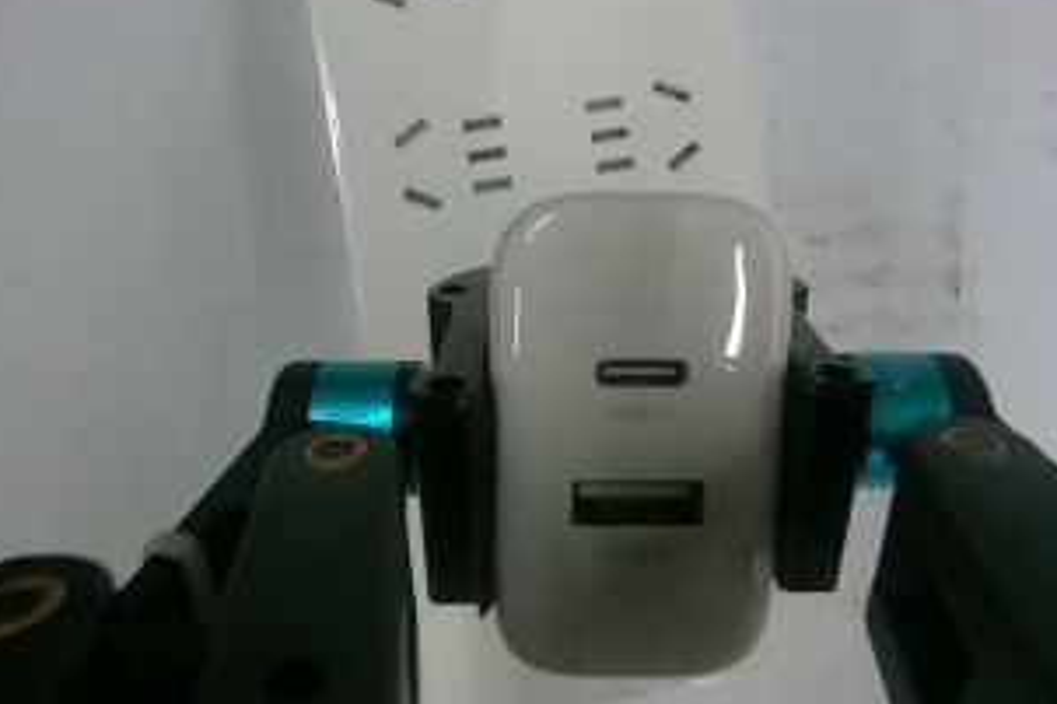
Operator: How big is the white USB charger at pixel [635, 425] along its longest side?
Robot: 2.3 in.
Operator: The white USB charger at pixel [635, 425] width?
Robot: 1.3 in.
